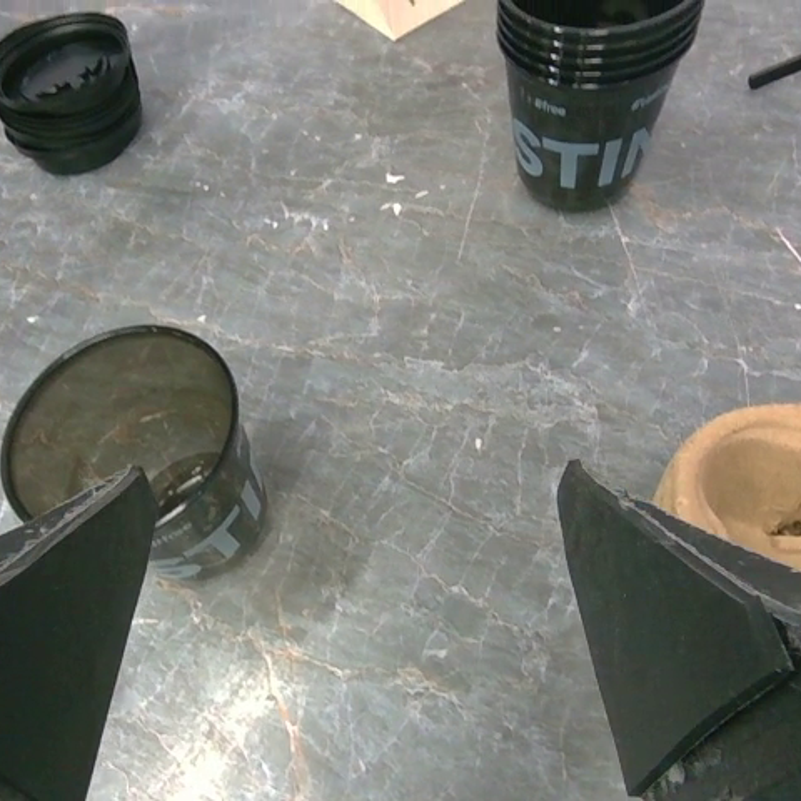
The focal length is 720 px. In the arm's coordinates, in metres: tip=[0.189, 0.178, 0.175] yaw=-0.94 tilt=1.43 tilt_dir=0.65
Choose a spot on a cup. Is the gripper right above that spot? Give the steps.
Cup: pixel (127, 404)
Going straight down, the gripper lands at: (422, 657)
Error right in the picture ≈ -0.112 m
Error up in the picture ≈ 0.091 m
Picture right, in the arm's axes = (cos(yaw), sin(yaw)) = (cos(-0.94), sin(-0.94)) = (0.590, -0.808)
Picture up, in the arm's axes = (-sin(yaw), cos(yaw)) = (0.808, 0.590)
Move = error right × picture right + error up × picture up = -0.112 × (0.590, -0.808) + 0.091 × (0.808, 0.590) = (0.007, 0.144) m
Goal = tip + move = (0.189, 0.178) + (0.007, 0.144) = (0.196, 0.322) m
Distance to move = √(0.007² + 0.144²) = 0.144 m
Lined up (within 0.02 m)? 0.144 ≥ 0.02, so no
